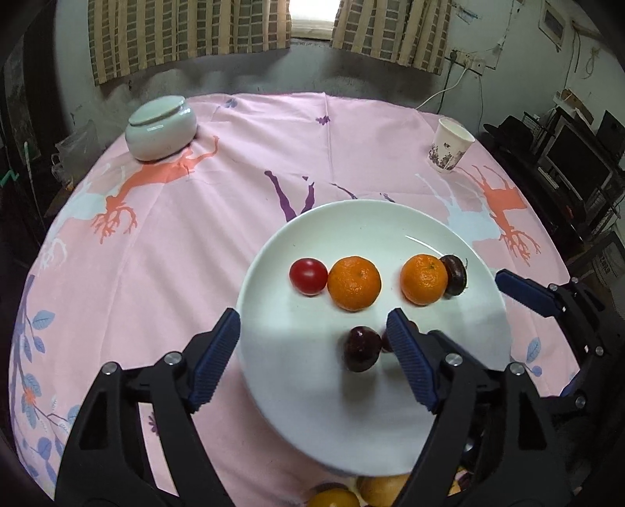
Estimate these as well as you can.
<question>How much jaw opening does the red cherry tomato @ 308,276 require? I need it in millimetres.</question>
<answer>It's about 32 millimetres across.</answer>
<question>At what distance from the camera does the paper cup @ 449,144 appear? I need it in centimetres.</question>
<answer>The depth is 32.3 centimetres.</answer>
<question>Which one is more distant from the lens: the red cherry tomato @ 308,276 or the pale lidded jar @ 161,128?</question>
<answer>My answer is the pale lidded jar.</answer>
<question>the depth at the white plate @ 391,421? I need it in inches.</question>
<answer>Approximately 5.8 inches.</answer>
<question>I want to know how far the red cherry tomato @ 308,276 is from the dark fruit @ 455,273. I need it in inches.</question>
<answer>I get 5.4 inches.</answer>
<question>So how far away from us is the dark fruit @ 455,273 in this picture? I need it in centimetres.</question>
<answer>Roughly 19.6 centimetres from the viewpoint.</answer>
